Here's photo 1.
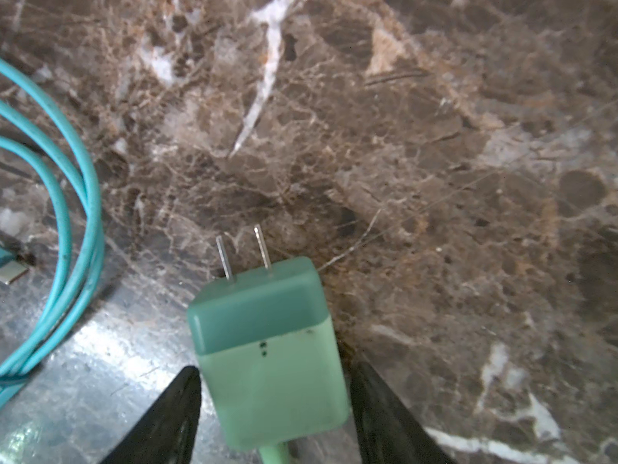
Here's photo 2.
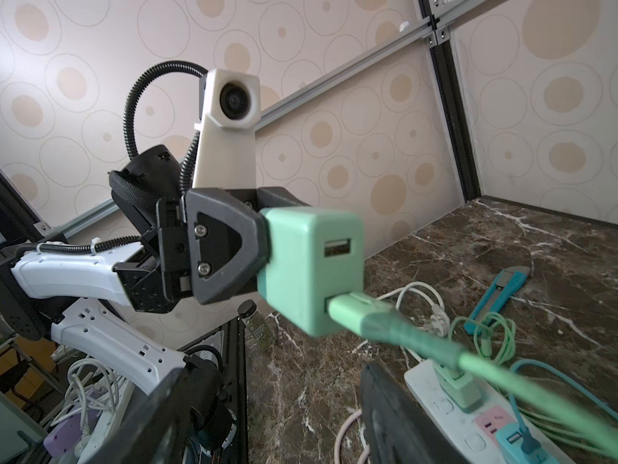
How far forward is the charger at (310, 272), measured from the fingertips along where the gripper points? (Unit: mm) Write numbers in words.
eight millimetres

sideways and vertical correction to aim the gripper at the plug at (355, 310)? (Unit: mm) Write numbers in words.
twenty-four millimetres right, thirty-three millimetres up

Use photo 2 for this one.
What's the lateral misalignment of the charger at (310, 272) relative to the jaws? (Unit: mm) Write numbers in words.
twelve millimetres right

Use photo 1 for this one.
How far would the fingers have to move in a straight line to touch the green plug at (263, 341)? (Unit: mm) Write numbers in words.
thirty millimetres

